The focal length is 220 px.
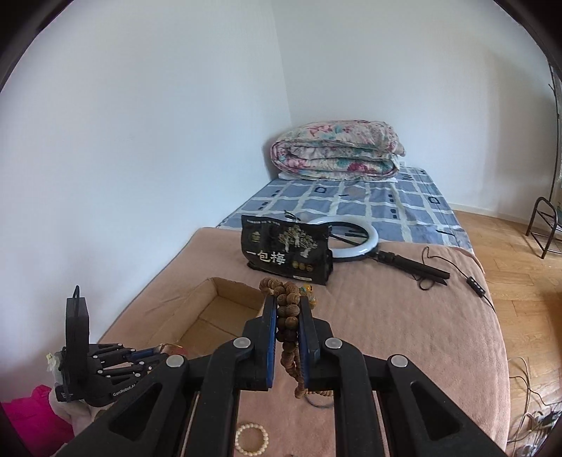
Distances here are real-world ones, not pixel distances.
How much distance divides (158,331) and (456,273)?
746 mm

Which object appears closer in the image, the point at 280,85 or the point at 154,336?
the point at 154,336

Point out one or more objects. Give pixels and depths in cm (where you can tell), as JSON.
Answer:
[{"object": "pearl bracelet", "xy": [251, 439]}, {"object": "wooden bead strand", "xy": [289, 316]}, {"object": "black snack bag", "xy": [286, 255], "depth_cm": 53.2}]

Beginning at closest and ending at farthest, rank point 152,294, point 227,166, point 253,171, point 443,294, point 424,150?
point 443,294, point 152,294, point 227,166, point 253,171, point 424,150

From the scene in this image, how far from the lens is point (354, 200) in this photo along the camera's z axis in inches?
36.39

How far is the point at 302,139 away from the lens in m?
1.065

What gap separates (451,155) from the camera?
1144 mm

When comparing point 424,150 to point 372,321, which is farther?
point 424,150

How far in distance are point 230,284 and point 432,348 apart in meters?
0.458

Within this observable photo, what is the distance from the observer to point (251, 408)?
0.949 ft

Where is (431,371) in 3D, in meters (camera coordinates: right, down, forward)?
(0.274, 0.231, 0.275)

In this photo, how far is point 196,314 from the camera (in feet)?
1.524

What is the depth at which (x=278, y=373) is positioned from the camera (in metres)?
0.344

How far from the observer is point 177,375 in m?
0.056

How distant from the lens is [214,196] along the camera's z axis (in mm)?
875

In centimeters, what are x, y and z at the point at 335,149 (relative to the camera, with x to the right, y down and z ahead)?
(29.2, -51.7, 107.2)

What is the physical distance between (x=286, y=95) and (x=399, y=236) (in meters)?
1.364

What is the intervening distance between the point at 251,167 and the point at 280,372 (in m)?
1.003
